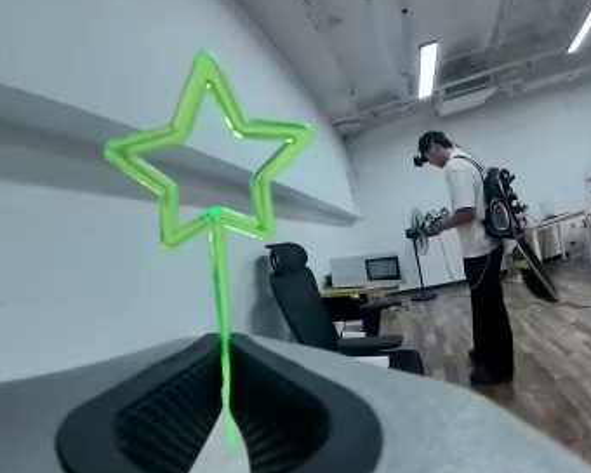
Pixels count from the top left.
> So which is further, the surface at (435, 93) or the surface at (341, 75)?
The surface at (435, 93)
> So which is further, the surface at (218, 444) or the surface at (372, 284)?
The surface at (372, 284)
> So which is further, the surface at (244, 84) or the surface at (89, 246)?
The surface at (244, 84)
> Give me the range from the camera to the surface at (305, 110).
About 2.64 meters
> What's the straight distance from the surface at (372, 284) over to the surface at (305, 110)?
About 1.84 meters
> distance from the surface at (435, 93) to the surface at (341, 75)?
About 1.94 meters
> Please determine how far apart the surface at (89, 246) and the surface at (244, 84) are.
About 1.24 meters
